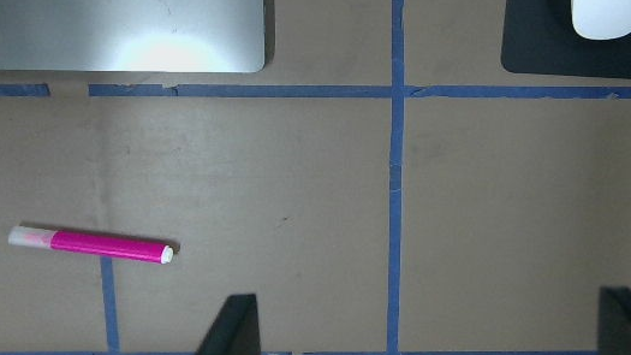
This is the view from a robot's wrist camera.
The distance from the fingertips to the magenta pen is 409 millimeters.
